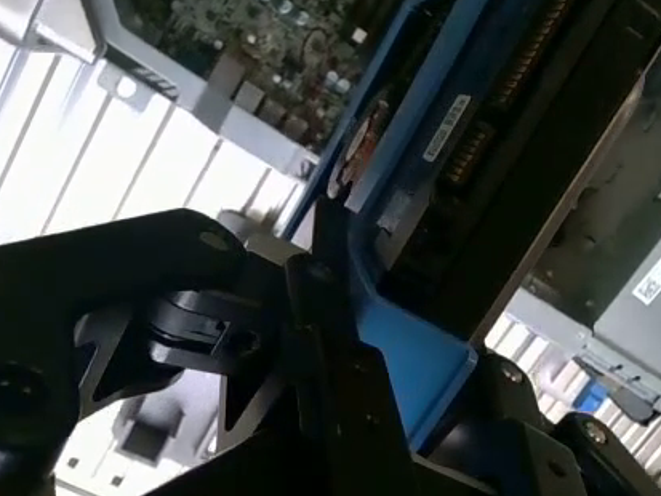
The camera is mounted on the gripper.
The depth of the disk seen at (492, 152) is 5.1 in.
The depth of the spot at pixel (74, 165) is 18.8 in.
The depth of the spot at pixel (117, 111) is 18.4 in.
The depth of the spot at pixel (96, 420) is 21.4 in.
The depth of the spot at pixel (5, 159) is 18.7 in.
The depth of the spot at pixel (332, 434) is 3.1 in.
